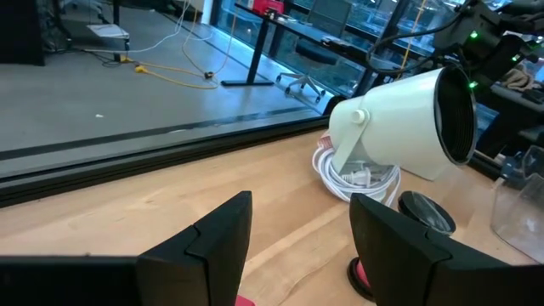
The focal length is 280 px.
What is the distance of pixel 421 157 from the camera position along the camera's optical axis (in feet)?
0.992

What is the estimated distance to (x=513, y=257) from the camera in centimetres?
38.8

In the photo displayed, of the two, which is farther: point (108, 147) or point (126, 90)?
point (126, 90)

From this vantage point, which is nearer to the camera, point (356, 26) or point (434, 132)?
point (434, 132)

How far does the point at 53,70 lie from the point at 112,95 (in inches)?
20.76

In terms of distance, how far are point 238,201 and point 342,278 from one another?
21.5 cm

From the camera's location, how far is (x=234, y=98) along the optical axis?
9.081 feet

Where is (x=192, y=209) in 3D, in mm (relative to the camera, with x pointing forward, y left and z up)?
(280, 84, -55)

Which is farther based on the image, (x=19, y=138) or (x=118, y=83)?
(x=118, y=83)

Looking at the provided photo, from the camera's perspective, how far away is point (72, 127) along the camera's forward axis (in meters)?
1.640

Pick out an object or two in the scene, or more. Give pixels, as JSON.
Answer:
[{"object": "coiled white cord", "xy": [357, 179]}]

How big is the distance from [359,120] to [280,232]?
160 mm

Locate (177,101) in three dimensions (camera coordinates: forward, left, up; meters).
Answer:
(2.340, 0.829, 0.463)

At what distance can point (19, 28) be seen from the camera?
76.29 inches

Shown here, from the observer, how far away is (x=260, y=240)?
10.77 inches

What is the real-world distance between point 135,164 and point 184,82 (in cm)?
260.7

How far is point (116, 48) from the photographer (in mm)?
2794

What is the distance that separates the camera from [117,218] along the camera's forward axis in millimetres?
245
